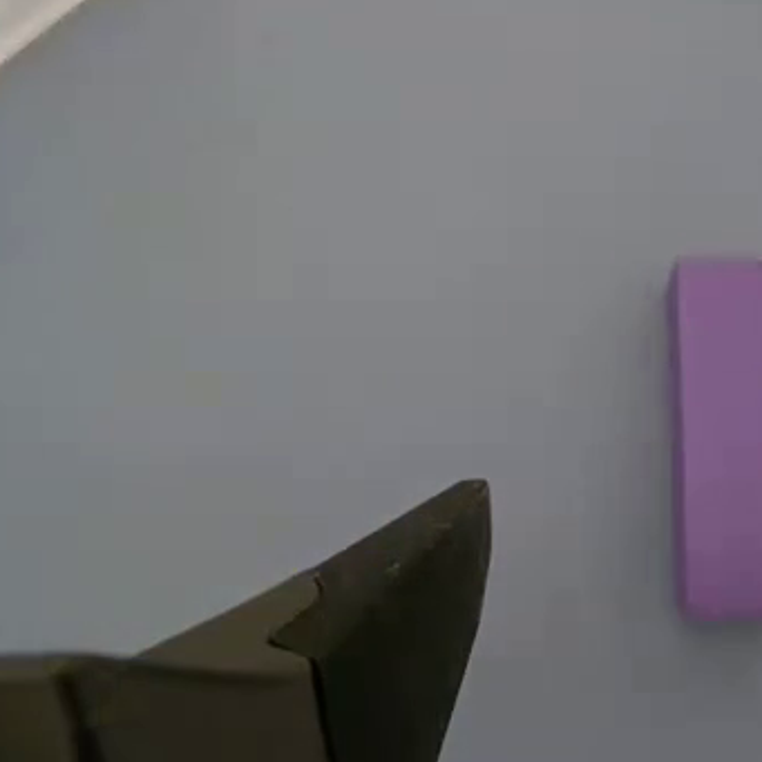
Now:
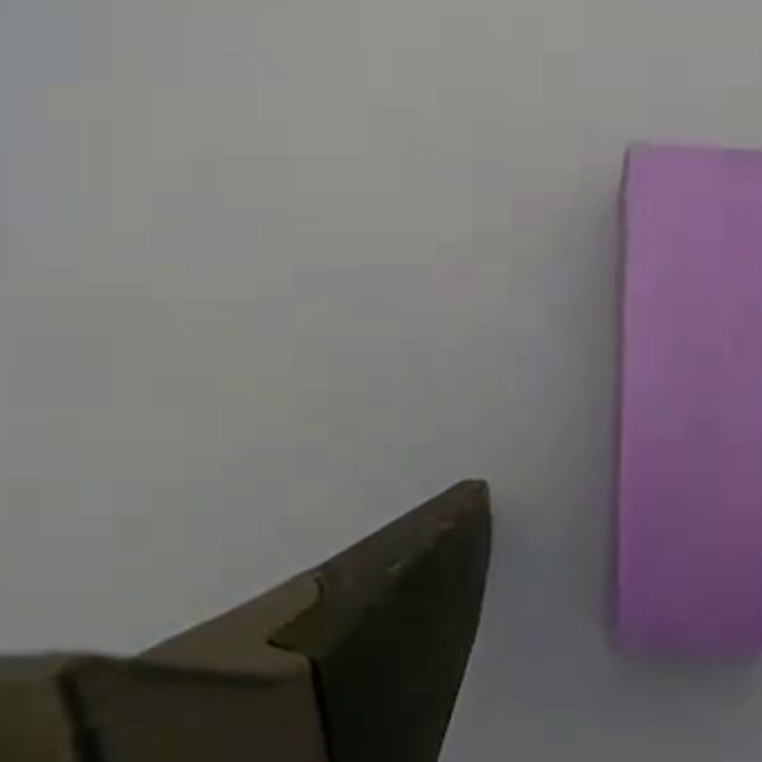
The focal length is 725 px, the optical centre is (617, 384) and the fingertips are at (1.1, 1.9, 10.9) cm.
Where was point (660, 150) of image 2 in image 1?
[703, 264]
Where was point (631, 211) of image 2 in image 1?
[681, 307]
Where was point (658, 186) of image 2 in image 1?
[703, 285]
